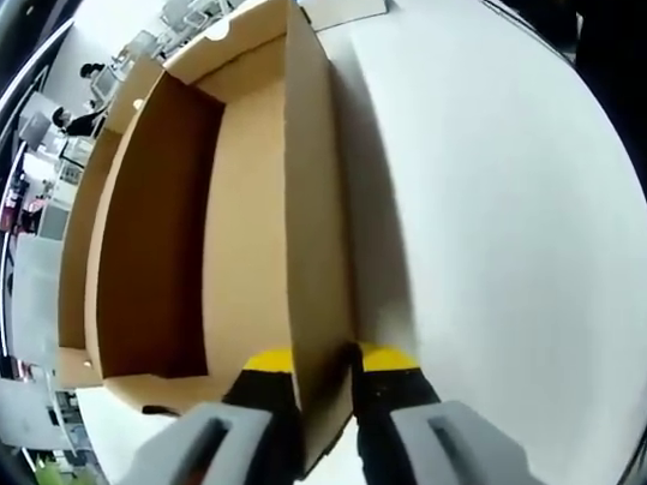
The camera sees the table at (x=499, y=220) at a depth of 128 millimetres.
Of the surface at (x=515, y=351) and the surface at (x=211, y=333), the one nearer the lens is the surface at (x=515, y=351).
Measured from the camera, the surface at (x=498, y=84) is 141 millimetres away.
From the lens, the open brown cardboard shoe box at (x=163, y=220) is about 194 millimetres away.
